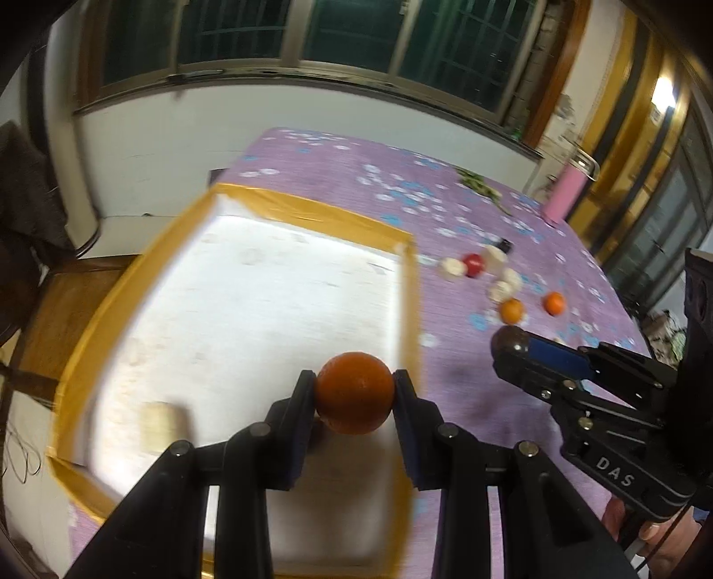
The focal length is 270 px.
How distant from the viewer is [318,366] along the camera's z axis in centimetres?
20.5

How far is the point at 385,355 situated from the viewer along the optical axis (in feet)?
0.74

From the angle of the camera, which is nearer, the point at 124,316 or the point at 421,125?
the point at 124,316

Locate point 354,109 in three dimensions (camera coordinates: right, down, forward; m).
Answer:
(0.013, -0.885, 0.998)

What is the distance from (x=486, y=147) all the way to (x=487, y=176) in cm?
17.2

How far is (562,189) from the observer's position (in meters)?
0.51

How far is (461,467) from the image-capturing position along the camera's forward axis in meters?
0.06

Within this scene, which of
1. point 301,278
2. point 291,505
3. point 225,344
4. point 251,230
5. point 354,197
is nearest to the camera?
point 291,505

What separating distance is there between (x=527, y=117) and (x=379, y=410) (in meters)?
1.63

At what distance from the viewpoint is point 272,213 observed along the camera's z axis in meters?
0.28

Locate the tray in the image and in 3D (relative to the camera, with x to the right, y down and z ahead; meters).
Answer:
[285,212], at (-0.072, -0.103, 0.280)

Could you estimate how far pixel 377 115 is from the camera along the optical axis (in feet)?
3.36

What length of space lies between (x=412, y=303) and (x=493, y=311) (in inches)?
5.31

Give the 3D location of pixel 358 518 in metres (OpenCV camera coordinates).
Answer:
(0.004, 0.137, 0.139)

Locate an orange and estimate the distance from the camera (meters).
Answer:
(354, 393), 0.107 meters

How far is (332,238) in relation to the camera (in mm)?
296

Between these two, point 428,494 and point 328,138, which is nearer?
point 428,494

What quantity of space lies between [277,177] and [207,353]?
299 mm

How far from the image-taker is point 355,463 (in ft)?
0.54
